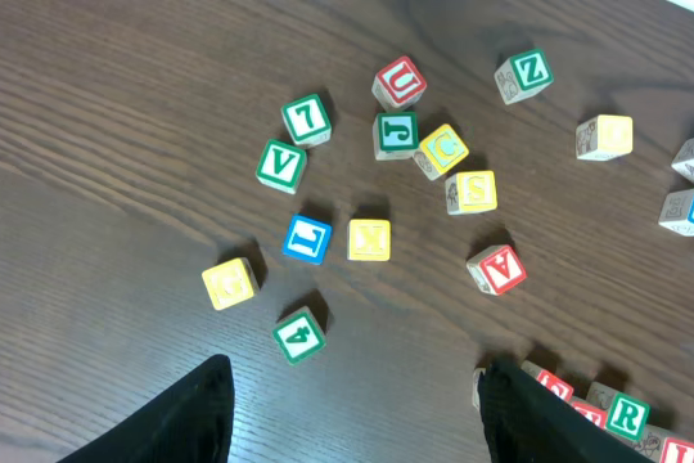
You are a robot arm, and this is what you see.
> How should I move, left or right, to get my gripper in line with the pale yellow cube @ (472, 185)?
Right.
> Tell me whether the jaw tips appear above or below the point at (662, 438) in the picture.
Above.
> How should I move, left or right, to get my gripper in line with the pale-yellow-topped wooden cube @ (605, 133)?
Right.
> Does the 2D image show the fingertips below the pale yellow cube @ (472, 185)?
Yes.
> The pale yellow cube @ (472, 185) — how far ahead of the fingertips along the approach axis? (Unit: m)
0.234 metres.
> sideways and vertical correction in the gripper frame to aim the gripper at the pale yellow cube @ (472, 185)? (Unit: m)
0.092 metres right and 0.038 metres down.
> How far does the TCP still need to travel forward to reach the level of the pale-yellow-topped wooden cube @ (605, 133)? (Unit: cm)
26.3 centimetres.
